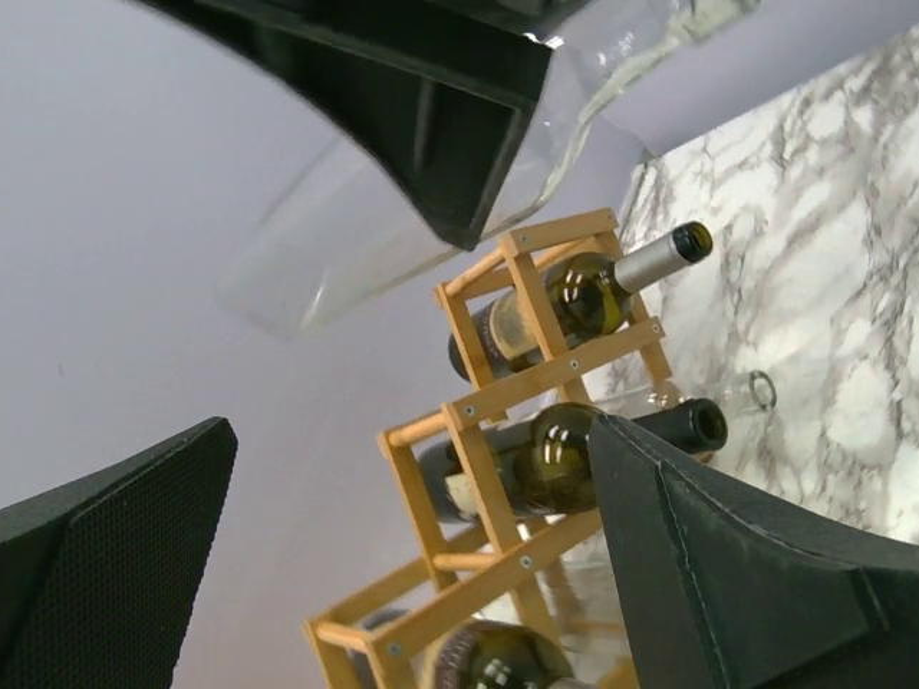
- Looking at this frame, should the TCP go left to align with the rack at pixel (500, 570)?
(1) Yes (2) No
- (2) No
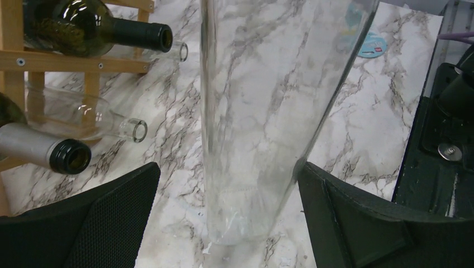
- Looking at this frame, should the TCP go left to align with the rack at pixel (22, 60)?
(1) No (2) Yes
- (2) Yes
